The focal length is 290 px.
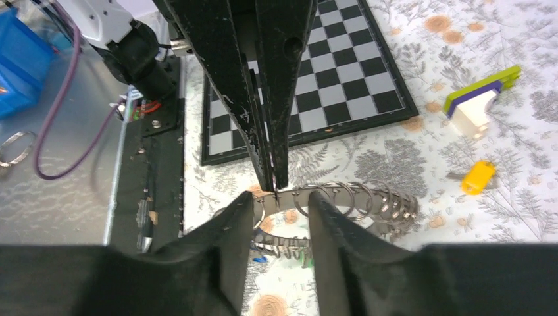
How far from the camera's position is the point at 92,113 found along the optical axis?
0.584 metres

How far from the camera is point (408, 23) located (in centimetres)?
48.7

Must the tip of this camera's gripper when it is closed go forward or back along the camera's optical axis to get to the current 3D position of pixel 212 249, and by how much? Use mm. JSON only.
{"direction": "back", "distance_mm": 72}

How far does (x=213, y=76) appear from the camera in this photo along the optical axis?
11.6cm

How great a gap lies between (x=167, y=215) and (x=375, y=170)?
305 millimetres

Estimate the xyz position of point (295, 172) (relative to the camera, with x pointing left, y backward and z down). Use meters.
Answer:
(-0.019, -0.405, 0.016)

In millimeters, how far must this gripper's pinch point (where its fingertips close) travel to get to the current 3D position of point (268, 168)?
16

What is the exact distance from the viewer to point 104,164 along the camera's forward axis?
50.3 cm

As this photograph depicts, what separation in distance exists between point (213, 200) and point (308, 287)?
0.181 metres

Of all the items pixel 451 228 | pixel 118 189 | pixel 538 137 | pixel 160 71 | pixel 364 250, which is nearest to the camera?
pixel 364 250

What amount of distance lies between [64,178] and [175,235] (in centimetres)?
27.7

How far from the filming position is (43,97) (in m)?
0.662

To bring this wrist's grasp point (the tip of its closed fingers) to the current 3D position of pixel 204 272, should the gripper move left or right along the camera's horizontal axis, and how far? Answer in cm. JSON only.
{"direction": "left", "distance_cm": 1.8}

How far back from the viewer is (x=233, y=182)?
0.421 metres

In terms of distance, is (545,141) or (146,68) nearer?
(545,141)

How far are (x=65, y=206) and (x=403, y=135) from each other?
55.4 centimetres

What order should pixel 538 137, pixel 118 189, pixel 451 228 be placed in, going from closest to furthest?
1. pixel 451 228
2. pixel 538 137
3. pixel 118 189

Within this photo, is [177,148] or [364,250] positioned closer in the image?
[364,250]

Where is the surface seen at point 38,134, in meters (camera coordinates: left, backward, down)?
(0.516, -0.597, -0.056)

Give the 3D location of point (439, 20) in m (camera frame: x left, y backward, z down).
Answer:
(-0.266, -0.474, -0.237)

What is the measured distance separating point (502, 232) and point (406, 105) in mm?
188

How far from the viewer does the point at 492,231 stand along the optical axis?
1.016 feet

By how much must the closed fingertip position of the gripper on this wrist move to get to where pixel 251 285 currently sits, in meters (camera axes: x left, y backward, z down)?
(0.037, -0.197, 0.133)

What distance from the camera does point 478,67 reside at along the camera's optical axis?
0.412 meters

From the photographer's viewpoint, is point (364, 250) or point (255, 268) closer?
point (364, 250)

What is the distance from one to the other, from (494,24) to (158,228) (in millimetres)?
601

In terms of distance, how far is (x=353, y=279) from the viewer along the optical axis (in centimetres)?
6.7
